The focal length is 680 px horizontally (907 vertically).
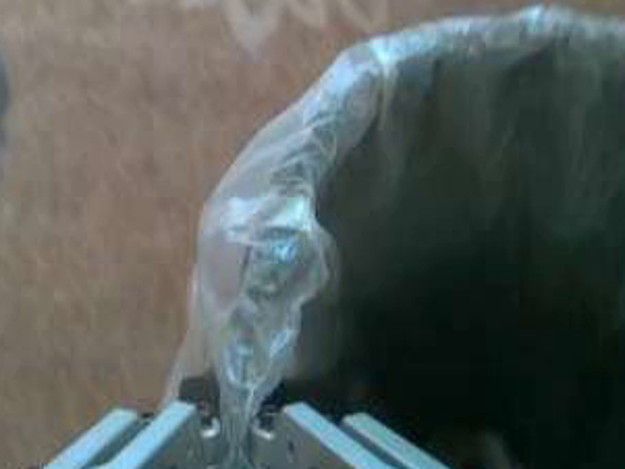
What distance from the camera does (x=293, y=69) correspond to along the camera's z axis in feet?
1.763

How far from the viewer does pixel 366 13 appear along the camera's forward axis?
1.841 feet

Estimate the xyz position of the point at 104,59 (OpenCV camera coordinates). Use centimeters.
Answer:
(-16.7, -10.6, 51.9)

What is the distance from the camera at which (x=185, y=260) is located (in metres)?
0.469

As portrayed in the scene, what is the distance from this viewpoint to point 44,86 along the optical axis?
0.502 m

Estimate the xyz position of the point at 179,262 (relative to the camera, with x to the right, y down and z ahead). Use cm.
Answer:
(-9.4, 1.5, 46.8)

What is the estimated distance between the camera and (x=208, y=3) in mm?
552

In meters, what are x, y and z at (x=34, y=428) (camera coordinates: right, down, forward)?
(-0.179, 0.094, 0.418)

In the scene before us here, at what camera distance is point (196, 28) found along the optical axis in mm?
543

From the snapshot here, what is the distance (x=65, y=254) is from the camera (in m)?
0.459

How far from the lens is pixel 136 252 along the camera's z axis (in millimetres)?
466

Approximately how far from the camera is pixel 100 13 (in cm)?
53.4
